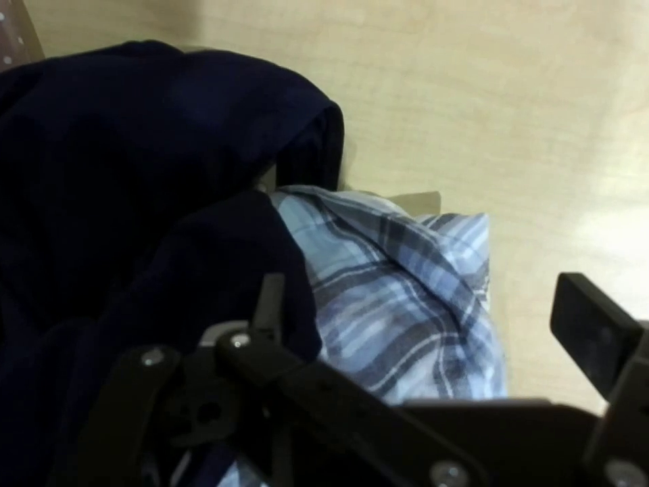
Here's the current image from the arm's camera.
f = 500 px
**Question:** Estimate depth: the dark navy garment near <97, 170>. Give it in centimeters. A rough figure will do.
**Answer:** 22 centimeters

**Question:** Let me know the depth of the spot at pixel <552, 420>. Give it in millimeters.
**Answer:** 92 millimeters

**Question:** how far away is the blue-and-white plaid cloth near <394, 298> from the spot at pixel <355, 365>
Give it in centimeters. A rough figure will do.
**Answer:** 4 centimeters

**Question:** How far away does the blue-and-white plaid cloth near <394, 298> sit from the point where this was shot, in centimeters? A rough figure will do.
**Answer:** 22 centimeters

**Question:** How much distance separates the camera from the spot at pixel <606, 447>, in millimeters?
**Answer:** 74 millimeters

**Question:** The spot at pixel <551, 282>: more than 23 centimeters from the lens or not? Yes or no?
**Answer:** Yes

